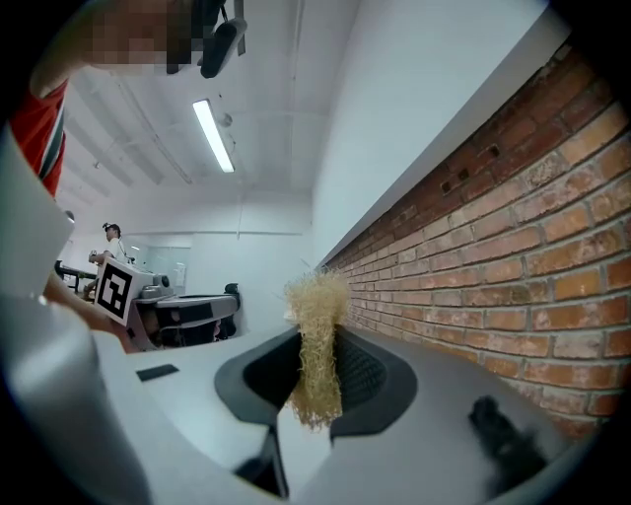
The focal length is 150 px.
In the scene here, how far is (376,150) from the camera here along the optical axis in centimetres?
57.2

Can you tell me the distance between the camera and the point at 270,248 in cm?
272.8

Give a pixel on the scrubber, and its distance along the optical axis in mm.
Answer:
(318, 345), 89 mm

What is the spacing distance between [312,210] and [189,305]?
3.009 m

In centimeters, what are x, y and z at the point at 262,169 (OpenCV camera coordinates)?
(-103.5, -159.1, 254.4)

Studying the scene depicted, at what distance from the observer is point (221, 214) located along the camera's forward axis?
2696mm

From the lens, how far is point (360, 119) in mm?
693

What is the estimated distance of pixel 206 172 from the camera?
261.2 centimetres

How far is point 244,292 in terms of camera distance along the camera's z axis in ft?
8.043

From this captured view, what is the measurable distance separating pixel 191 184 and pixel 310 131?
3021 mm

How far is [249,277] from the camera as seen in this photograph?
2.531 metres

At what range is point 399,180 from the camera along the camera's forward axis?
1.482 ft

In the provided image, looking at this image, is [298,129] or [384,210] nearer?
[384,210]

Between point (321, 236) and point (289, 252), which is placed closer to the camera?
point (321, 236)

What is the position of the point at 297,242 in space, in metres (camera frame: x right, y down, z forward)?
(-0.376, -0.191, 2.842)

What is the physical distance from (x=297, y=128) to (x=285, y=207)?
1.520 metres

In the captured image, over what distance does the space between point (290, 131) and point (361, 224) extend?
6.433 ft

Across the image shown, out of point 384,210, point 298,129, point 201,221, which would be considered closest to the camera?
point 384,210
